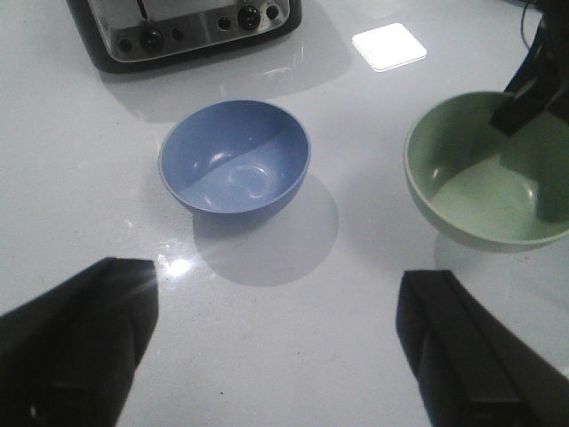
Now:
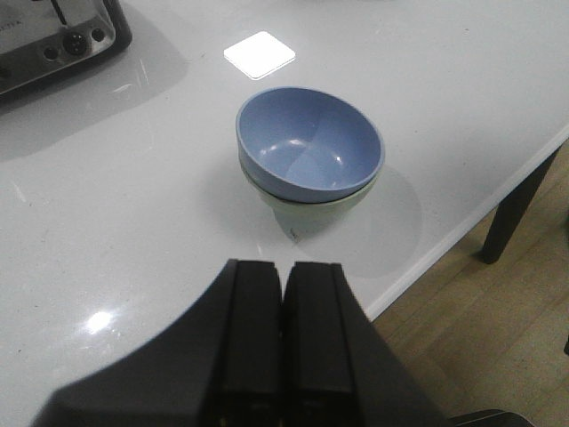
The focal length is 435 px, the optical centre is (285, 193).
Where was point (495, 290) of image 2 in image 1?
out of view
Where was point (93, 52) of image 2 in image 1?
[263, 29]
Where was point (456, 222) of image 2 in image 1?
out of view
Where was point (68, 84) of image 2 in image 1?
[230, 57]
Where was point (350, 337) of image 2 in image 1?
on the gripper
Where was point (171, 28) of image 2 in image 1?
[340, 16]
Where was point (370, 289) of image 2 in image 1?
hidden
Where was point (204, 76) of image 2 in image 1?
[366, 75]
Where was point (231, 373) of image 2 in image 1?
on the gripper
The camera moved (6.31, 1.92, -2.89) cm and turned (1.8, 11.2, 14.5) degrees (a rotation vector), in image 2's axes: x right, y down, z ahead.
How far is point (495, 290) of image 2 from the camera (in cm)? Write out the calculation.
Match in image 1: out of view, so can't triangulate
Depth ≈ 117.5 cm
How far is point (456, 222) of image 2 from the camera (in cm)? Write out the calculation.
Match in image 1: out of view, so can't triangulate
Depth ≈ 41.0 cm
